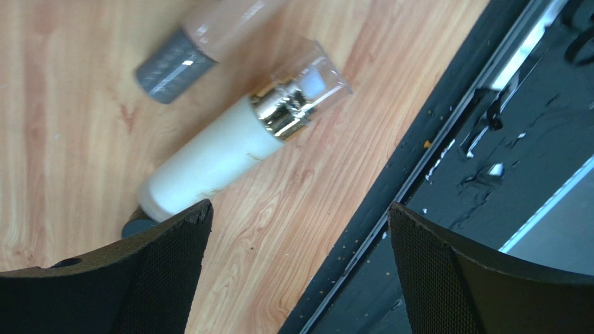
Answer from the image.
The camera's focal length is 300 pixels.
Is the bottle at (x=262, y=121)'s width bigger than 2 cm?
Yes
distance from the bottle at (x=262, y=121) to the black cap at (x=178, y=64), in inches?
About 2.3 in
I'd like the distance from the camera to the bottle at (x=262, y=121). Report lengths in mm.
About 189 mm
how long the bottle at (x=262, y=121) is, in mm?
About 169 mm
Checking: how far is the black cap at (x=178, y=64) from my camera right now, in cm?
About 17.8 cm
